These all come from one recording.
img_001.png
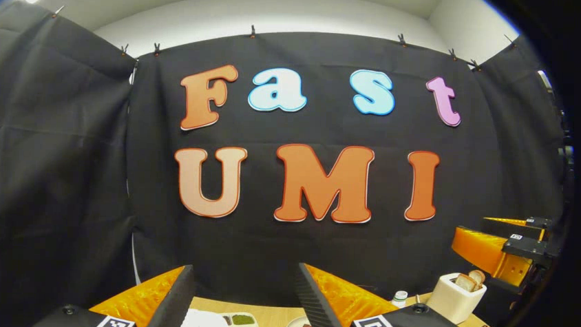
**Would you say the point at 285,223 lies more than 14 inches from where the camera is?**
Yes

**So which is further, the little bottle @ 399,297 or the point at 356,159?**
point at 356,159

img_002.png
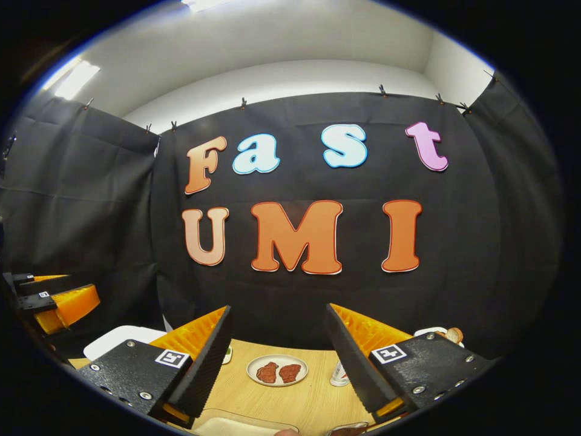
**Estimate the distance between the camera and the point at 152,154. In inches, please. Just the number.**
40.8

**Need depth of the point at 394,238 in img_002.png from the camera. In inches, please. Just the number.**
26.5

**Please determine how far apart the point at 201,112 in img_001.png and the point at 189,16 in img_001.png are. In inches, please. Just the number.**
36.6

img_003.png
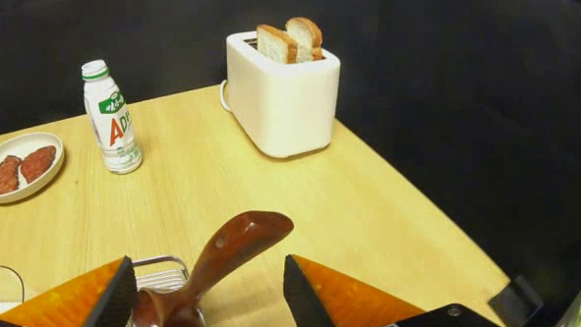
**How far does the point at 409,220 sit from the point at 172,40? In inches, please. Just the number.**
25.4

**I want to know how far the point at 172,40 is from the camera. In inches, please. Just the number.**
25.4

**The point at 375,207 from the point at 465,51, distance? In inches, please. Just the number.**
19.8

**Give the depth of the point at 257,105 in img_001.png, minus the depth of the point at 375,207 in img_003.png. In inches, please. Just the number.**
18.6

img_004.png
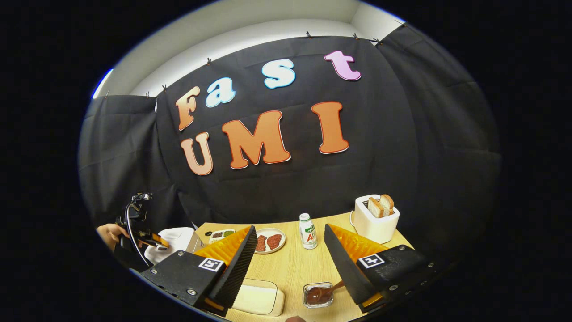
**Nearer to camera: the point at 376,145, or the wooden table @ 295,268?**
wooden table @ 295,268

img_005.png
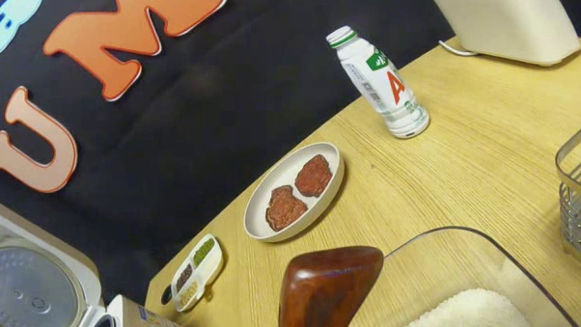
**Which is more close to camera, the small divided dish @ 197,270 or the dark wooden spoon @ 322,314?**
dark wooden spoon

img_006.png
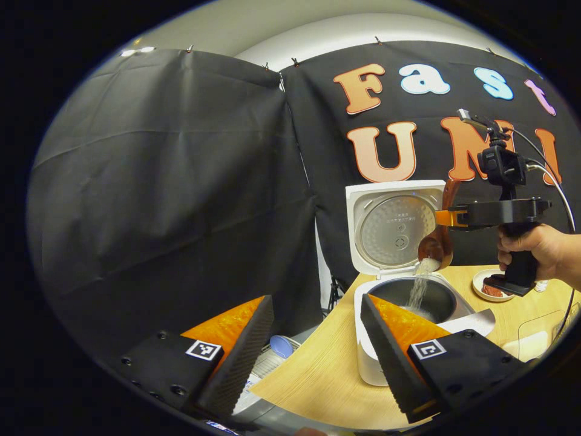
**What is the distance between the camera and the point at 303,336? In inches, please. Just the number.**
42.6

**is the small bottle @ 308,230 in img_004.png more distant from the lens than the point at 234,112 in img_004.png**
No

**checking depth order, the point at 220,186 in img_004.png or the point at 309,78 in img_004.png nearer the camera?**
point at 309,78 in img_004.png

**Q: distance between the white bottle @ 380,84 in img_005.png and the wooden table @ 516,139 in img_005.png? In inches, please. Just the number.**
7.1

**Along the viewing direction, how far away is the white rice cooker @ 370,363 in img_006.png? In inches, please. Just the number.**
7.5

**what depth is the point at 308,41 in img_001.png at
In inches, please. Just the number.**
36.7

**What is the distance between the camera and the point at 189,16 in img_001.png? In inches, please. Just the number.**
41.8

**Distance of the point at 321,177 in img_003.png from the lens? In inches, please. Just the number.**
18.0

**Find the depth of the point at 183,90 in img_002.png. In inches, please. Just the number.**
44.7

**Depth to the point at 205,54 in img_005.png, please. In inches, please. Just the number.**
24.7

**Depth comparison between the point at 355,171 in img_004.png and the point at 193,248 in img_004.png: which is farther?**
point at 355,171 in img_004.png

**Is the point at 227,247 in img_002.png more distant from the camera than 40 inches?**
No

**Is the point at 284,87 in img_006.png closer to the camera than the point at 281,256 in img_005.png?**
No

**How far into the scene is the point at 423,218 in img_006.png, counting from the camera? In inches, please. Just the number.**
13.5

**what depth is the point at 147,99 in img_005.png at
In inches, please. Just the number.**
25.5

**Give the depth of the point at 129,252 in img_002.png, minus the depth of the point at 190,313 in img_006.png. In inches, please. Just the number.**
10.9

